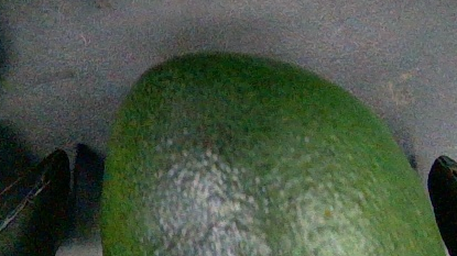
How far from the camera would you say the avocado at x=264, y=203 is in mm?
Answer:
60 mm.
